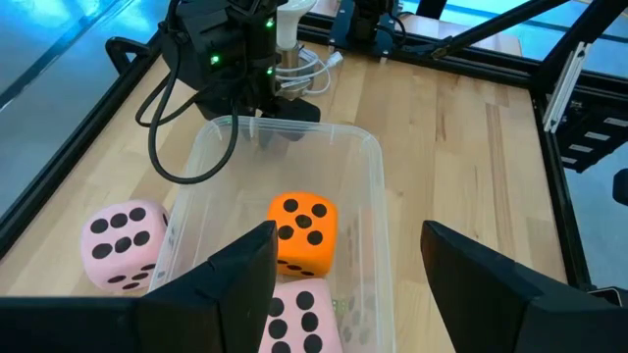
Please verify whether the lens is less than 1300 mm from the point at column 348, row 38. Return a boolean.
true
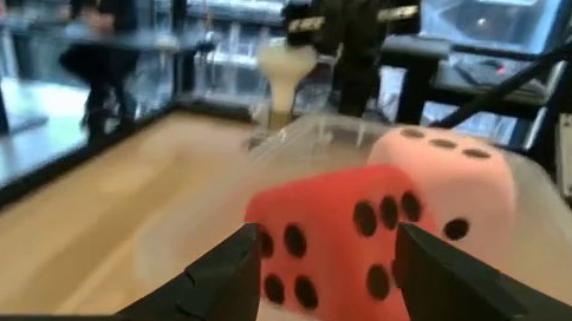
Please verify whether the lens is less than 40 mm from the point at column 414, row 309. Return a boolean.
false
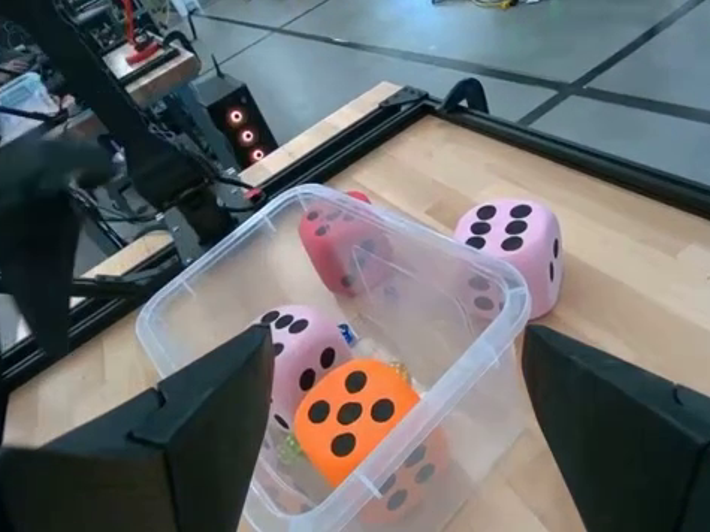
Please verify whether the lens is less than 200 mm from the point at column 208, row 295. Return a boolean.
false
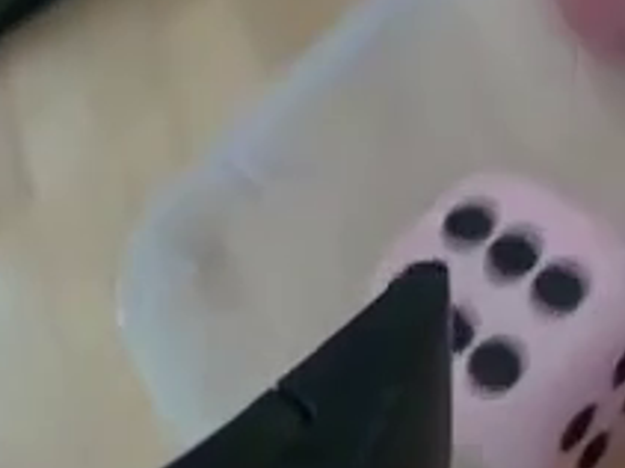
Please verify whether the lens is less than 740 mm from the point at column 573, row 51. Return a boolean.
true
